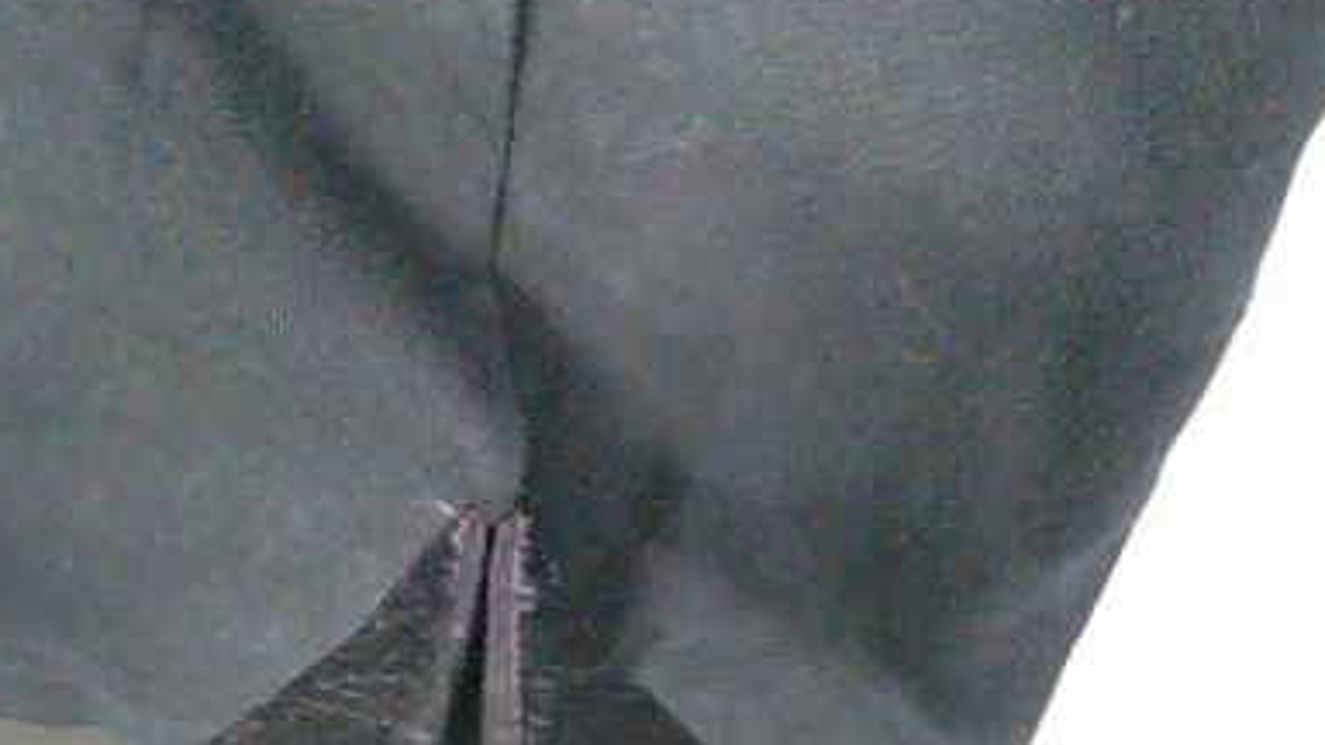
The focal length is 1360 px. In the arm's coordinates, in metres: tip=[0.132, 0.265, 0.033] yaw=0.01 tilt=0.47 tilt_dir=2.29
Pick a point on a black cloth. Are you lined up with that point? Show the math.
Black cloth: pixel (232, 70)
Going straight down, the gripper lands at: (539, 476)
Gap right in the image ≈ -0.038 m
Gap up in the image ≈ 0.044 m
Image right, in the arm's axes = (cos(yaw), sin(yaw)) = (cos(0.01), sin(0.01)) = (1.000, 0.010)
Image up, in the arm's axes = (-sin(yaw), cos(yaw)) = (-0.010, 1.000)
Move = gap right × image right + gap up × image up = -0.038 × (1.000, 0.010) + 0.044 × (-0.010, 1.000) = (-0.038, 0.044) m
Target = tip + move = (0.132, 0.265) + (-0.038, 0.044) = (0.094, 0.309) m
Length of the move = √((-0.038)² + 0.044²) = 0.058 m
Lined up (within 0.02 m)? 0.058 ≥ 0.02, so no
